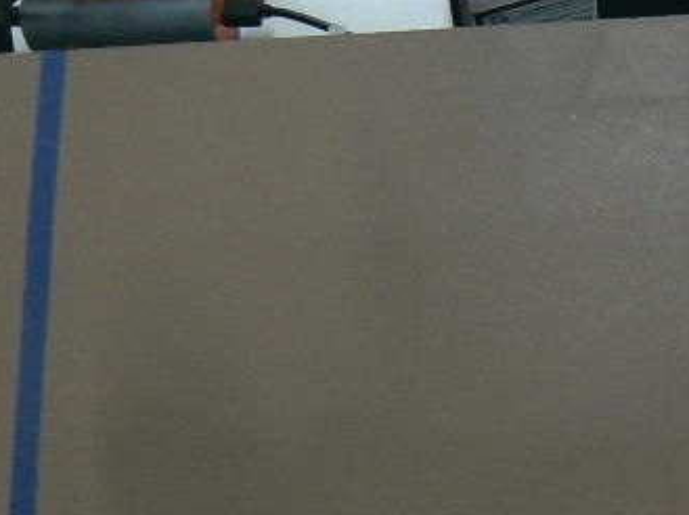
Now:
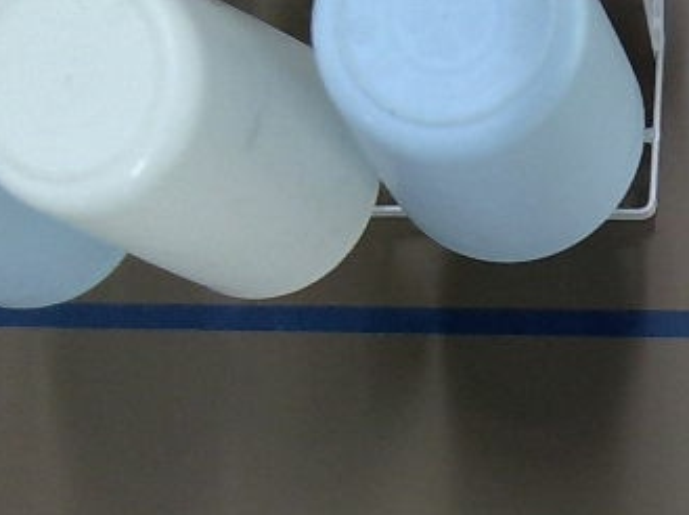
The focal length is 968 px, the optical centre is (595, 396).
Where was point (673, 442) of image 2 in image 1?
out of view
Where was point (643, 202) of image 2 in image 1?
out of view
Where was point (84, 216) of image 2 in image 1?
out of view
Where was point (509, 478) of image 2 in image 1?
out of view
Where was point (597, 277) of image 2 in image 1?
out of view
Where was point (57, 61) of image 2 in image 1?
out of view
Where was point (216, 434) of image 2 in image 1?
out of view
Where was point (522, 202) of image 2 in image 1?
out of view
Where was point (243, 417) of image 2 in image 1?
out of view
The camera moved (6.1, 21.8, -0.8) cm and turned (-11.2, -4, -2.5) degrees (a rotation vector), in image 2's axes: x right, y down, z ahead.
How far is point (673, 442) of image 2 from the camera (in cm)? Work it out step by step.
Same point in image 1: out of view, so can't triangulate
Depth ≈ 35.2 cm
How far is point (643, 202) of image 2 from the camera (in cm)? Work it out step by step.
Same point in image 1: out of view, so can't triangulate
Depth ≈ 34.9 cm
